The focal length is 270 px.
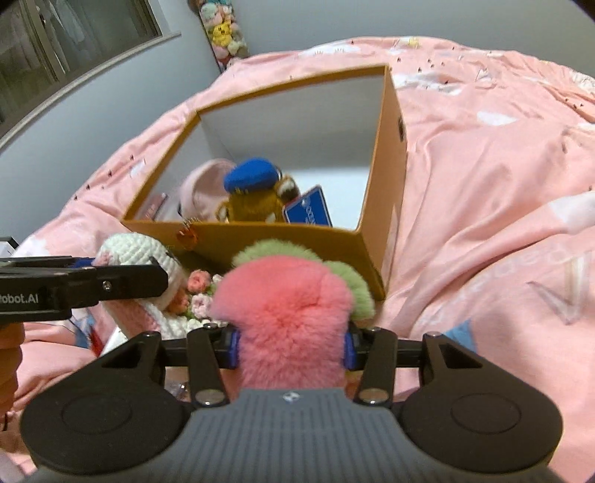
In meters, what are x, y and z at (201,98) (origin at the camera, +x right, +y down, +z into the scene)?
(-0.226, -0.376, 0.592)

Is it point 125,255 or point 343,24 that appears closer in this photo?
point 125,255

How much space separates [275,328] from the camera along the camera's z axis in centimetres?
10.1

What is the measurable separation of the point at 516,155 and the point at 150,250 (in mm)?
337

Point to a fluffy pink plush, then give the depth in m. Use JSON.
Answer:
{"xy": [286, 308], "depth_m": 0.105}

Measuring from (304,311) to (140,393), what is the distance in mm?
67

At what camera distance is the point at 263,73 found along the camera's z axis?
57.5 cm

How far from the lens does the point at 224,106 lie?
37.9 cm

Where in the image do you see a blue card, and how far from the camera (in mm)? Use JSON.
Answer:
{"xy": [309, 208], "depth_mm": 224}

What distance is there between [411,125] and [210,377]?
1.468ft

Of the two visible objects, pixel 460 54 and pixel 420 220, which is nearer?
pixel 420 220

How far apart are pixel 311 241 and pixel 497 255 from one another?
0.140m

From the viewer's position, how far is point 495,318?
0.384 feet

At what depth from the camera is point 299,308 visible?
0.347ft

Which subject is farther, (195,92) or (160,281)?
(195,92)

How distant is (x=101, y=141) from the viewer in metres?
1.205

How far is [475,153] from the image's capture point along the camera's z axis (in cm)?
24.0

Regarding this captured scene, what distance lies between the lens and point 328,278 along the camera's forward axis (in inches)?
4.52

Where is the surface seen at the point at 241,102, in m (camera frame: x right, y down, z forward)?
(-0.076, -0.217, 0.364)
